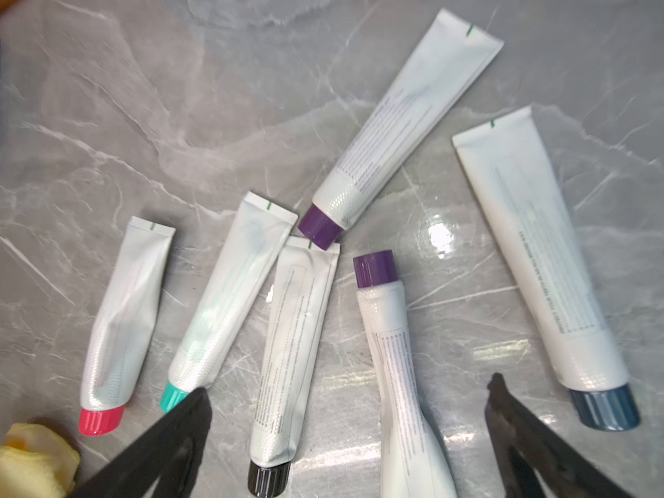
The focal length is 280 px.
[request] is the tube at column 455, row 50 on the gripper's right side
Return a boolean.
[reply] true
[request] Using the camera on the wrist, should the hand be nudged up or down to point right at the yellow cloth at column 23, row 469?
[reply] down
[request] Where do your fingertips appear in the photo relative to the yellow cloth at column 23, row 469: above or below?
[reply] above
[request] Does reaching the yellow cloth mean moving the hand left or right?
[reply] left
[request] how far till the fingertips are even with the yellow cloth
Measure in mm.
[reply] 66 mm
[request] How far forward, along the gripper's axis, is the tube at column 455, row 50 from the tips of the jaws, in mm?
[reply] 161 mm
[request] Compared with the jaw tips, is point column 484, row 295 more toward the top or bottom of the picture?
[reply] top
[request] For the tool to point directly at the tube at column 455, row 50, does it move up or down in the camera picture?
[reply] up
